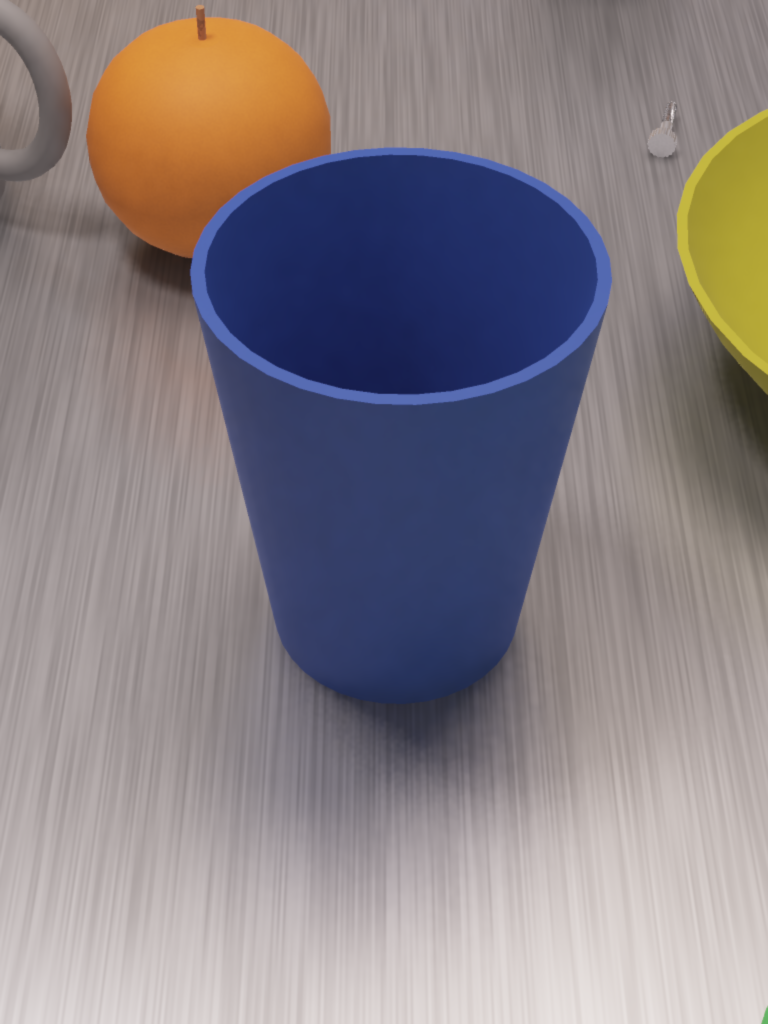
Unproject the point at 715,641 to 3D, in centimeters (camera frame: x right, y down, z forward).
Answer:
(8.4, 3.3, 44.0)

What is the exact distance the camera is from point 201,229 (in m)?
0.517

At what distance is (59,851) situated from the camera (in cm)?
39.5

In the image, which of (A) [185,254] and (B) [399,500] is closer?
(B) [399,500]

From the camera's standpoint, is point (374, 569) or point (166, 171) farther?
point (166, 171)

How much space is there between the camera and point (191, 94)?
0.501 metres

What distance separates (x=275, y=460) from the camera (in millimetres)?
366

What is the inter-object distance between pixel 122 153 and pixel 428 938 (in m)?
0.253

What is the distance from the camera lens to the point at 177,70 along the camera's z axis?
504 millimetres

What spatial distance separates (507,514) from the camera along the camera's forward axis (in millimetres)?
378

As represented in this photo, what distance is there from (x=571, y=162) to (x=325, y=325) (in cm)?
20.1

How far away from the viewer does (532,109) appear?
2.016 ft

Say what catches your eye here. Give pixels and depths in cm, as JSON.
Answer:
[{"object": "cup", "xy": [399, 480], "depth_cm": 35.6}]

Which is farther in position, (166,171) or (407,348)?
(166,171)

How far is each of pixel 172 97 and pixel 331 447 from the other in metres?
0.191

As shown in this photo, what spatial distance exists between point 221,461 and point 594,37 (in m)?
0.263

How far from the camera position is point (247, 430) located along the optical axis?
0.368m

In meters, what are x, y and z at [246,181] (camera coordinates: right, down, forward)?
(-0.040, -0.097, 0.508)
